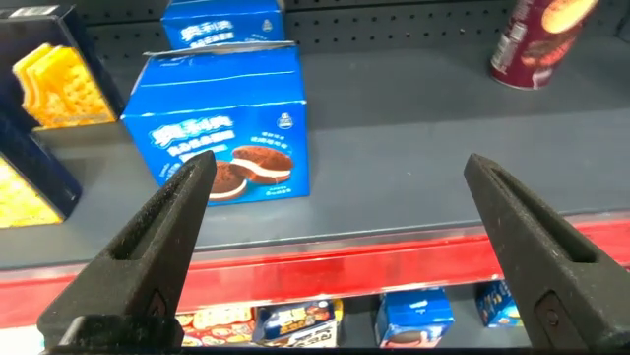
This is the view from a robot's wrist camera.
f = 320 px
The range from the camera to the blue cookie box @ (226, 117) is 19 cm.
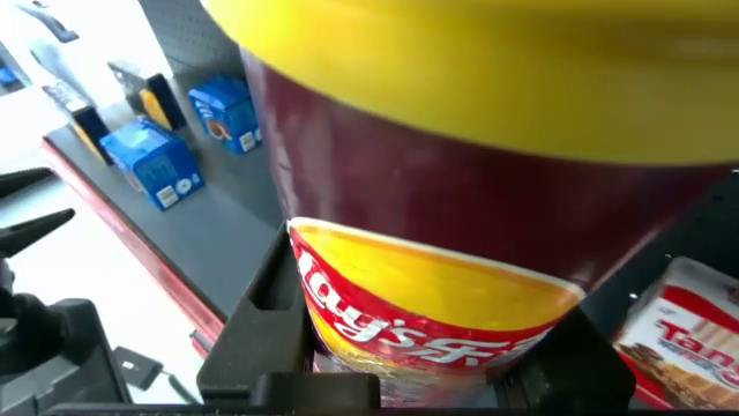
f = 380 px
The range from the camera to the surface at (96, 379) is 46 cm.
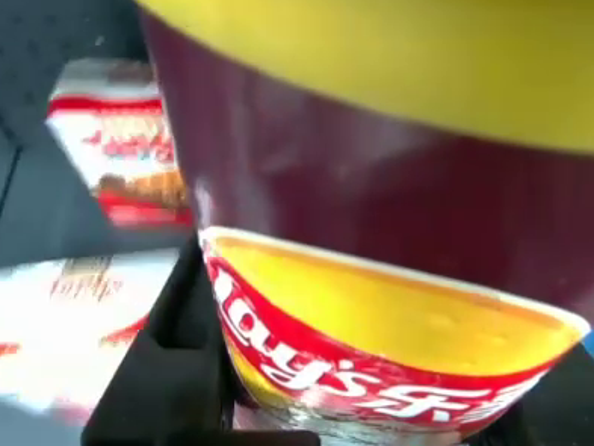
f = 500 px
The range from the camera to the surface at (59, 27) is 39 cm.
